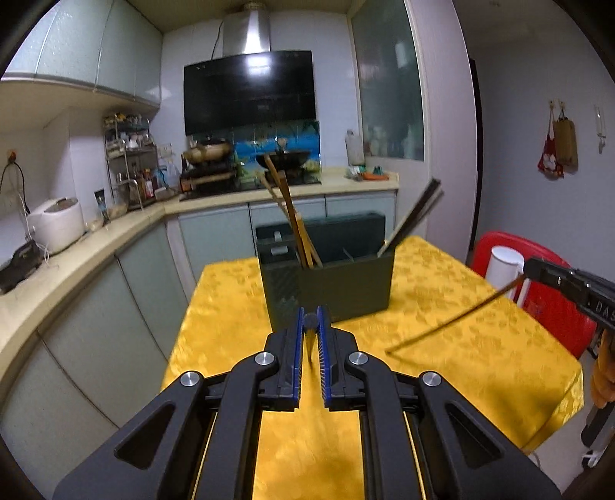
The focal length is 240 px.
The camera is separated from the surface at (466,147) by 81.0 centimeters.
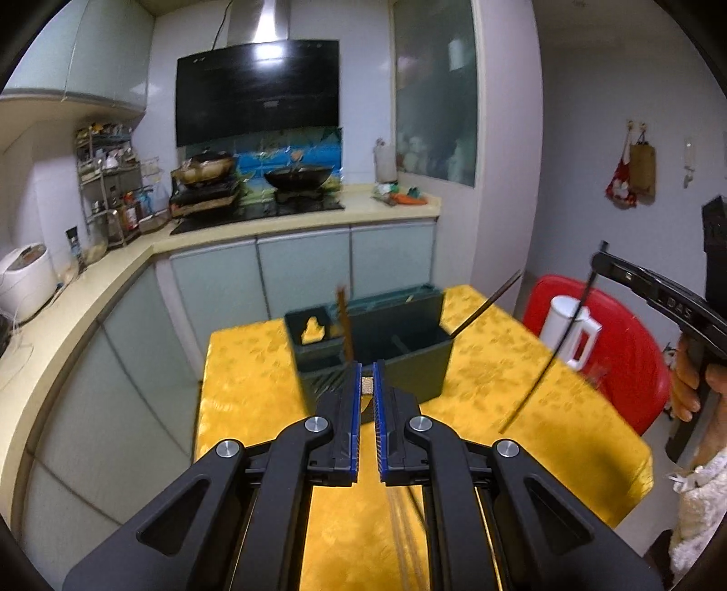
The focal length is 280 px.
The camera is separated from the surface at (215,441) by 32.8 centimeters.
